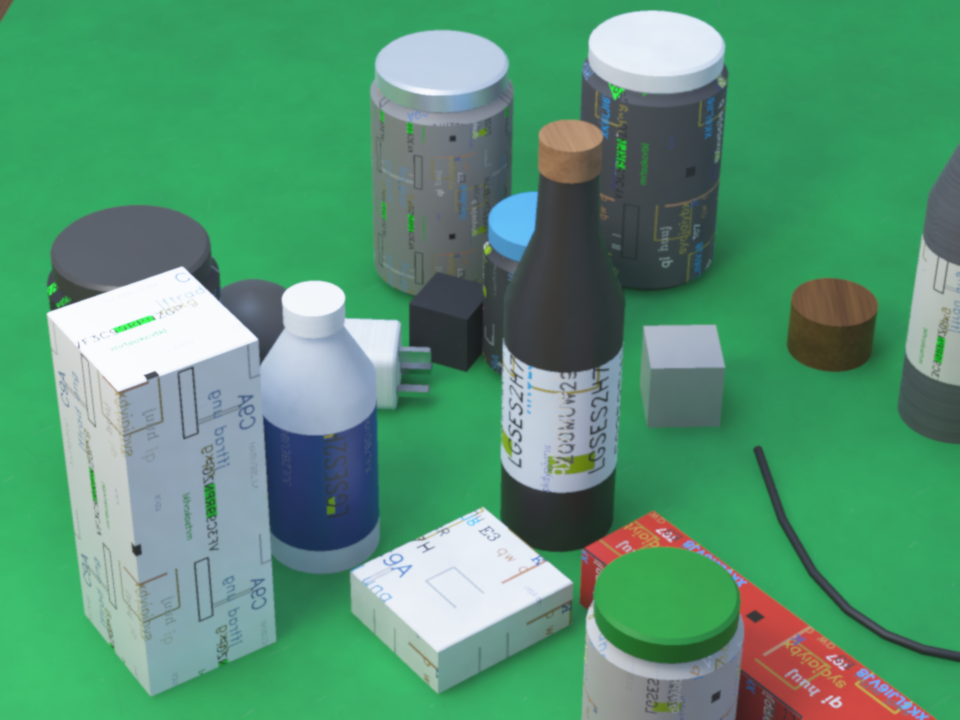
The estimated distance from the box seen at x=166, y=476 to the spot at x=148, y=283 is 0.092 metres.
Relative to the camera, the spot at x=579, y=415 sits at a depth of 1.112 metres.
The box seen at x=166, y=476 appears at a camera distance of 1.007 metres.
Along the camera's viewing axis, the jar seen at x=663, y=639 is 0.970 metres out.
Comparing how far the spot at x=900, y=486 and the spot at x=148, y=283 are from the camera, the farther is the spot at x=900, y=486.
